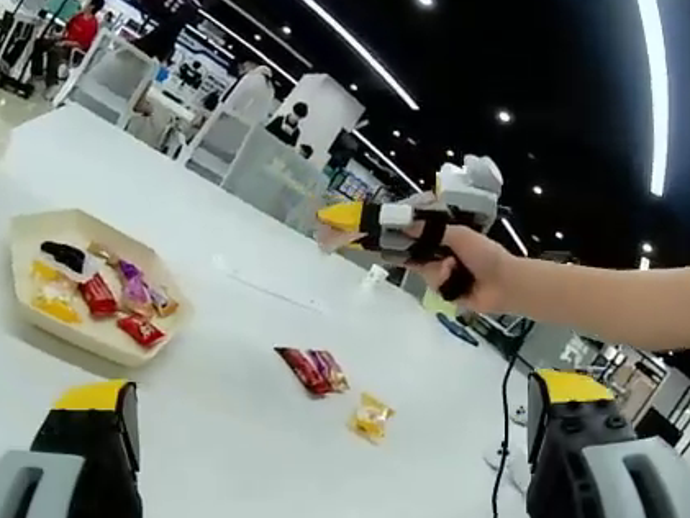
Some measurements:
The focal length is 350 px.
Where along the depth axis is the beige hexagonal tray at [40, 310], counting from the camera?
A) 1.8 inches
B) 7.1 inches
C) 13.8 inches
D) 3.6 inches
B)
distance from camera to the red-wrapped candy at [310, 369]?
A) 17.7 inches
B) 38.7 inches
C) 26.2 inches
A)
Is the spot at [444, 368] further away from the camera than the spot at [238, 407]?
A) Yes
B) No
A)
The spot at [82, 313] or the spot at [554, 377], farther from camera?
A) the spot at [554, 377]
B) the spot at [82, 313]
B)
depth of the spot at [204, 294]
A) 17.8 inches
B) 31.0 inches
A)
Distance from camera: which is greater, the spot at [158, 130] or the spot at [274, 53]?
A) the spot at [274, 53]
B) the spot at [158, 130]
A)
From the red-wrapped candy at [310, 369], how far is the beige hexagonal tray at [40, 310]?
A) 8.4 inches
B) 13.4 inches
B)
